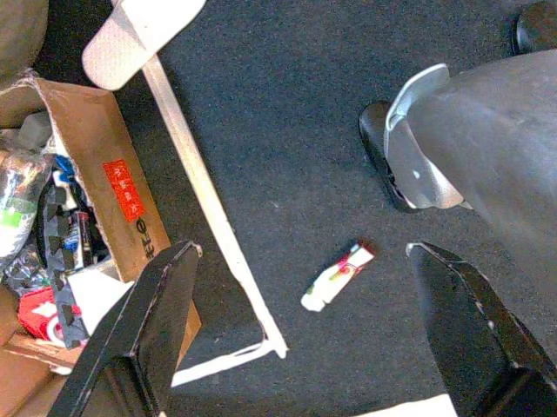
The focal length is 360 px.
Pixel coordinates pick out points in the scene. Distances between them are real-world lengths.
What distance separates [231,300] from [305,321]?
143 mm

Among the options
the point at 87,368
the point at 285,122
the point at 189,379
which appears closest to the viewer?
the point at 87,368

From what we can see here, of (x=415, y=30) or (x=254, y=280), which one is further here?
(x=254, y=280)

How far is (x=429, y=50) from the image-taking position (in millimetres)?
547

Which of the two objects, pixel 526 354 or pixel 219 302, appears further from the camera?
pixel 219 302

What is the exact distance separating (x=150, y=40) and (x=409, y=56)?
416mm

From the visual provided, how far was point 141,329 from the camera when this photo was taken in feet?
0.230

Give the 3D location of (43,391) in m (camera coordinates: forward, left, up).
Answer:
(0.604, 0.401, -0.308)

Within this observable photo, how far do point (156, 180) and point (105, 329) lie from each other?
1.932ft

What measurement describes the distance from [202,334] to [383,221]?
0.406 meters

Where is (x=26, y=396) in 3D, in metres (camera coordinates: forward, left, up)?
(0.589, 0.417, -0.307)

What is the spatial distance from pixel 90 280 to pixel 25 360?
0.898ft

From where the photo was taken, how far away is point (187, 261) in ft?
0.324

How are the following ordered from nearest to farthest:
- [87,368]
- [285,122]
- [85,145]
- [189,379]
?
1. [87,368]
2. [85,145]
3. [285,122]
4. [189,379]

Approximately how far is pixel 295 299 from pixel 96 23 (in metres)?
0.582

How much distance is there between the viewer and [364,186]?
600 millimetres

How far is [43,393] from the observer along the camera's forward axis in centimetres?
59.8

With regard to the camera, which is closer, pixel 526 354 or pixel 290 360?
pixel 526 354

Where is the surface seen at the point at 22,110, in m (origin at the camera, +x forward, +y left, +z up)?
(0.517, 0.376, 0.145)

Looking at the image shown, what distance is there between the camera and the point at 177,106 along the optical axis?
1.975ft

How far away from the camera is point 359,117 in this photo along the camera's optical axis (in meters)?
0.578

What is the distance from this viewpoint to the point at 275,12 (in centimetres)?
55.8

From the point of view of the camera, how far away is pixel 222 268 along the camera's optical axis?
65.9 centimetres
